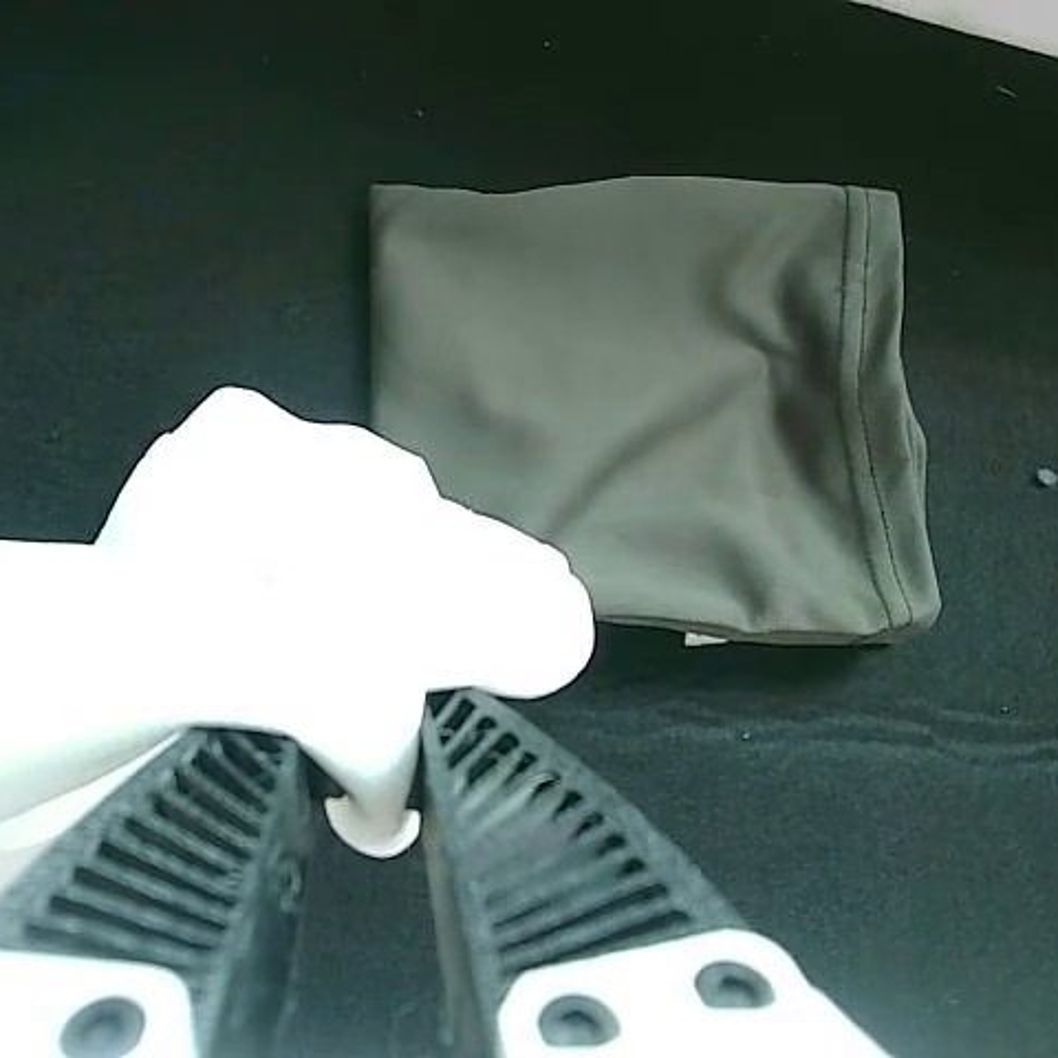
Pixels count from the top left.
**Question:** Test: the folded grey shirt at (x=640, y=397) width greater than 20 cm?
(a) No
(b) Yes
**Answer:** a

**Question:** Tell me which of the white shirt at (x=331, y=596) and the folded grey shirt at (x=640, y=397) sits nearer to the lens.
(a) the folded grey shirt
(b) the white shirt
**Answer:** b

